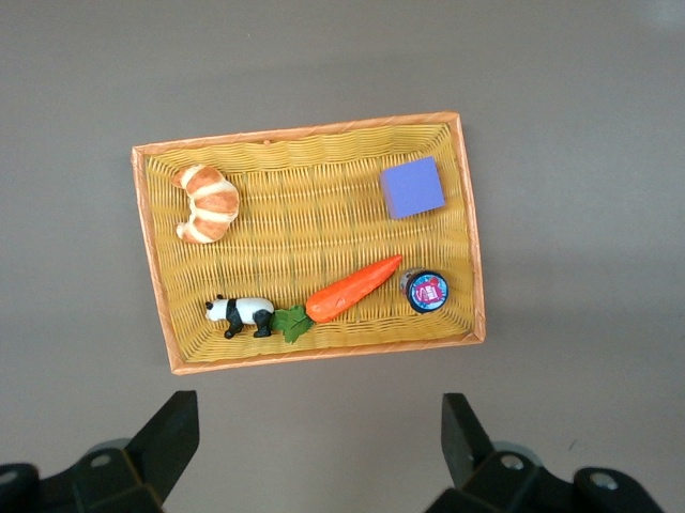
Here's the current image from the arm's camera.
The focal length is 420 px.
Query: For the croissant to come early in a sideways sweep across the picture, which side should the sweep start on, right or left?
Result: Left.
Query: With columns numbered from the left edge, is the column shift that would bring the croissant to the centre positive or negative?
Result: Positive.
